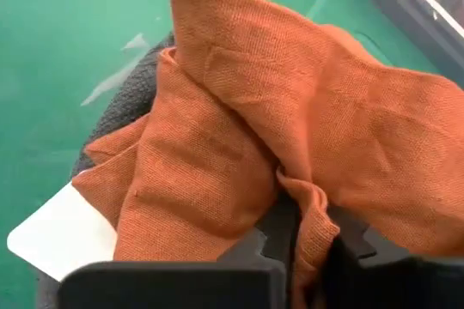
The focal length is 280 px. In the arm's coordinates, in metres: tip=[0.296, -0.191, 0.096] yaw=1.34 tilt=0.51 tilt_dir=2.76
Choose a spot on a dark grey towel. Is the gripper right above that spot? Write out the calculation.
Dark grey towel: at (125, 103)
Where the gripper would land: (277, 200)
Gap right in the picture ≈ -0.076 m
Gap up in the picture ≈ 0.043 m
Picture right, in the arm's axes = (cos(yaw), sin(yaw)) = (cos(1.34), sin(1.34)) = (0.229, 0.973)
Picture up, in the arm's axes = (-sin(yaw), cos(yaw)) = (-0.973, 0.229)
Move = gap right × picture right + gap up × picture up = -0.076 × (0.229, 0.973) + 0.043 × (-0.973, 0.229) = (-0.059, -0.064) m
Goal = tip + move = (0.296, -0.191) + (-0.059, -0.064) = (0.237, -0.255) m
Length of the move = √((-0.059)² + (-0.064)²) = 0.087 m
Lined up (within 0.02 m)? 0.087 ≥ 0.02, so no
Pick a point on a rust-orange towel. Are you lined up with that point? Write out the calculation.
Rust-orange towel: at (357, 129)
Where the gripper would land: (277, 200)
Gap right in the picture ≈ 0.018 m
Gap up in the picture ≈ 0.026 m
Picture right, in the arm's axes = (cos(yaw), sin(yaw)) = (cos(1.34), sin(1.34)) = (0.229, 0.973)
Picture up, in the arm's axes = (-sin(yaw), cos(yaw)) = (-0.973, 0.229)
Move = gap right × picture right + gap up × picture up = 0.018 × (0.229, 0.973) + 0.026 × (-0.973, 0.229) = (-0.021, 0.023) m
Goal = tip + move = (0.296, -0.191) + (-0.021, 0.023) = (0.275, -0.168) m
Length of the move = √((-0.021)² + 0.023²) = 0.031 m
Lined up (within 0.02 m)? 0.031 ≥ 0.02, so no
